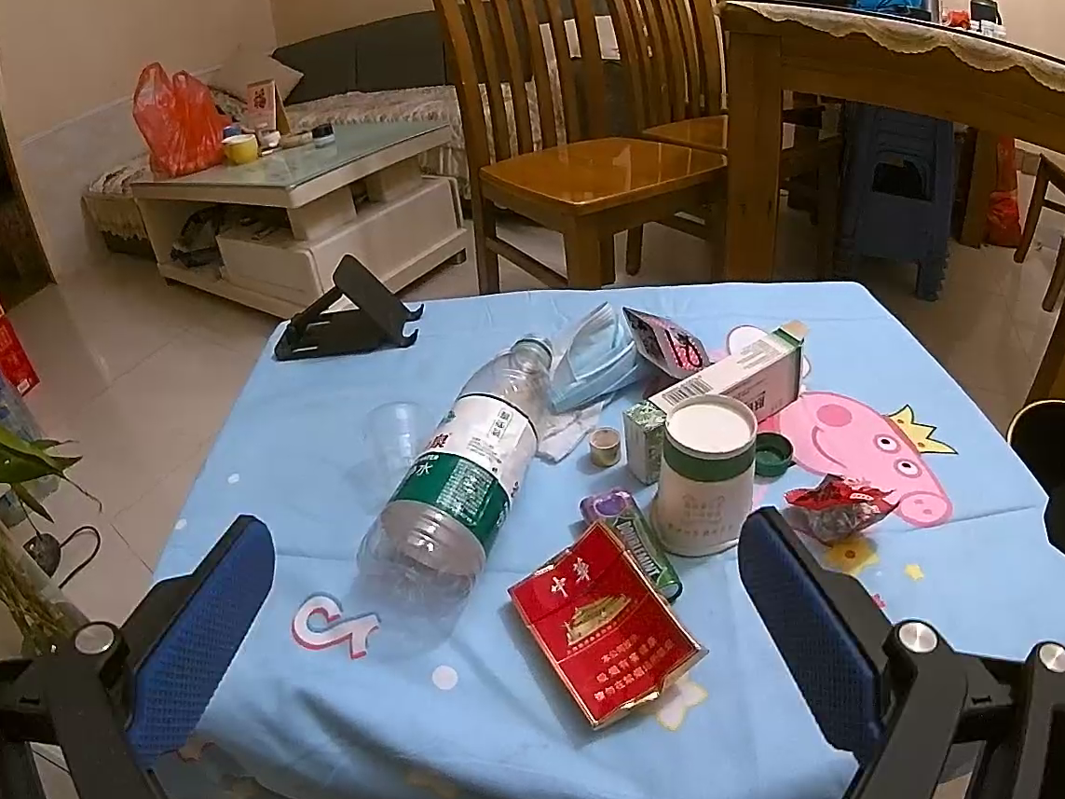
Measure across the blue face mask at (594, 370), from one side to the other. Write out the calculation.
Real size ≈ 5.5 cm
Opposite edges: (574, 331), (607, 395)
Apparent size = √((607 − 574)² + (395 − 331)²) = 72 px
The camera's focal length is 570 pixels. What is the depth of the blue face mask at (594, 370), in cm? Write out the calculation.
Distance from the camera = focal length × real size / apparent size = 570 × 5.5 / 72 = 43.5 cm
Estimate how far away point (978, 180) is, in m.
1.467
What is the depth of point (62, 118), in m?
2.253
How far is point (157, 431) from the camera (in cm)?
125.5
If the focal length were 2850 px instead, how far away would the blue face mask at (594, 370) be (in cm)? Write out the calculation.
Distance from the camera = focal length × real size / apparent size = 2850 × 5.5 / 72 = 217.7 cm
